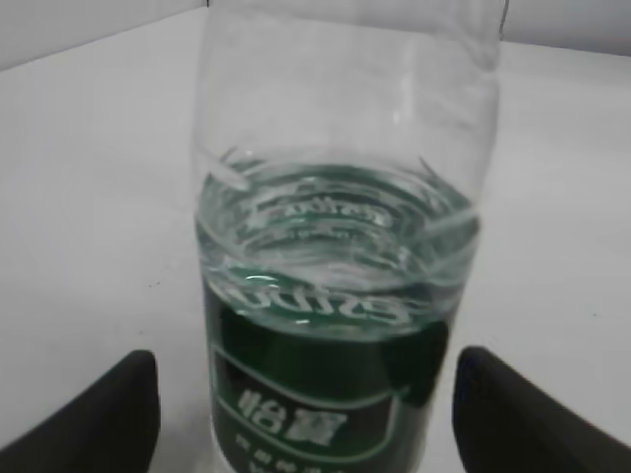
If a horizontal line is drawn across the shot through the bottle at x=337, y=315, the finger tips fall below it.
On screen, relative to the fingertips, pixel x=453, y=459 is lower.
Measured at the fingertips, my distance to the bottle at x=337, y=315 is 3.4 centimeters.
